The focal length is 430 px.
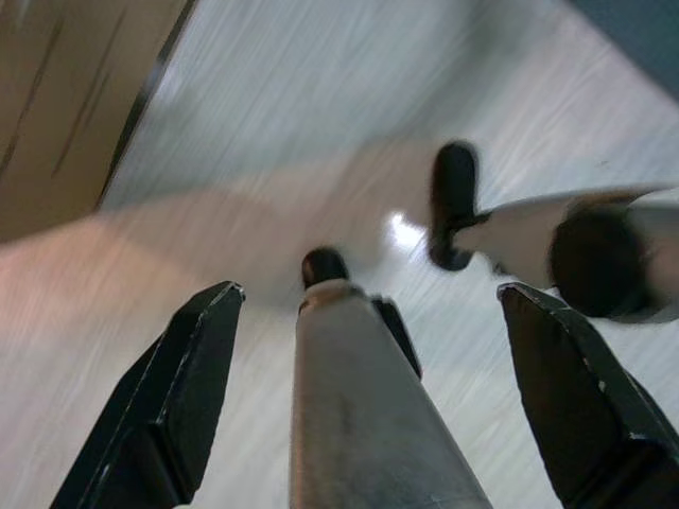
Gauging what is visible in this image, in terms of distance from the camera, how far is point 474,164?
1.865 feet

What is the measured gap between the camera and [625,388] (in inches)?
2.91

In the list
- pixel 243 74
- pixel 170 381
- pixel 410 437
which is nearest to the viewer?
pixel 170 381

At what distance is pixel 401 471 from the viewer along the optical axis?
0.122m

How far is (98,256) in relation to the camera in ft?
1.868

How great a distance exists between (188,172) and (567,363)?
0.551 meters

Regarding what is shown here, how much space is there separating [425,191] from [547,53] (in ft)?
0.811

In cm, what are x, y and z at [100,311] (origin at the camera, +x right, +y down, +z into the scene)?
(-32.7, 7.8, 58.3)

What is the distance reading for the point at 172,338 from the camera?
0.268 feet

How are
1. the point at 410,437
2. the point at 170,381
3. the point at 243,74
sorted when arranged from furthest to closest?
the point at 243,74 → the point at 410,437 → the point at 170,381

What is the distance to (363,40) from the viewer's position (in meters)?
0.557

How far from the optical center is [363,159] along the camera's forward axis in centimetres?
58.6

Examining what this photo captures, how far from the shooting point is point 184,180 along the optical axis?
0.563 m

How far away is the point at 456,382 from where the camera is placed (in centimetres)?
65.6

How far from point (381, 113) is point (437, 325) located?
0.312 metres

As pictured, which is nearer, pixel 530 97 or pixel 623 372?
pixel 623 372

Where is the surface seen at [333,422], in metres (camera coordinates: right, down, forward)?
(-0.003, 0.059, 0.151)

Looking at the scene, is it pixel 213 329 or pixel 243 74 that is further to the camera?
pixel 243 74

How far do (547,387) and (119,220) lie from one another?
583 mm

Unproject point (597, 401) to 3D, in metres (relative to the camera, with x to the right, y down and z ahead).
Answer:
(0.044, 0.025, 0.074)

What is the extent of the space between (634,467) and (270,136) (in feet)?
1.803

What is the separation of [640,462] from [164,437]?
75 millimetres

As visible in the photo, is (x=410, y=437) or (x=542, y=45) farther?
(x=542, y=45)
